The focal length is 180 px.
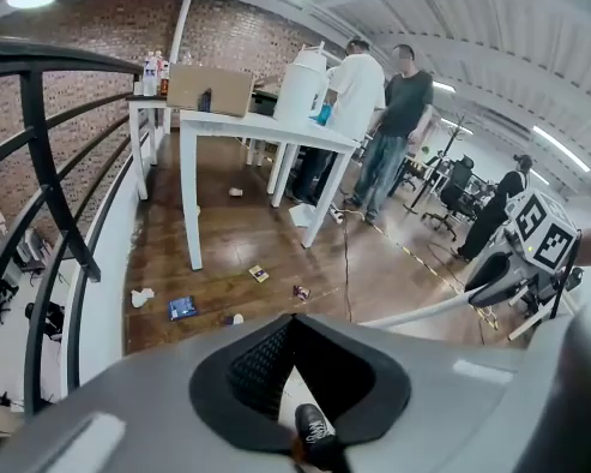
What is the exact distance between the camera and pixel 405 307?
1118 mm

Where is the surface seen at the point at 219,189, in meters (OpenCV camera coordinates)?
(-0.684, -0.427, 1.526)

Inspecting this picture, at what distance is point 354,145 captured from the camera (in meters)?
0.81

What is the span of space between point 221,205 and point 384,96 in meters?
1.53

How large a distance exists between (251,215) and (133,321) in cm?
102.5

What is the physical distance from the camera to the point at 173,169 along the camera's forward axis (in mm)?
1553

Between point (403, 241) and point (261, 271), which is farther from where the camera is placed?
point (403, 241)

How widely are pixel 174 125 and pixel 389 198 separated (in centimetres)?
386.4

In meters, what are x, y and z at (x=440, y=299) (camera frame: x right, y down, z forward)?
(1.242, 0.551, 1.286)

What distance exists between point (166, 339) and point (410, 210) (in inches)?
132.27

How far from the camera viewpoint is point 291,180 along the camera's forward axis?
80.17 inches

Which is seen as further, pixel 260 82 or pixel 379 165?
pixel 379 165

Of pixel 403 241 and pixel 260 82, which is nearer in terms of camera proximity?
pixel 260 82

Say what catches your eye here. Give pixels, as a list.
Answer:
- shoe (314, 431)

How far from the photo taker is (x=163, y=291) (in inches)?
29.22

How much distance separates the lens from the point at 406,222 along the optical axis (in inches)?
90.02

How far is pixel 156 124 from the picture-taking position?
6.915ft

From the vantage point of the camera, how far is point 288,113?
0.61 m
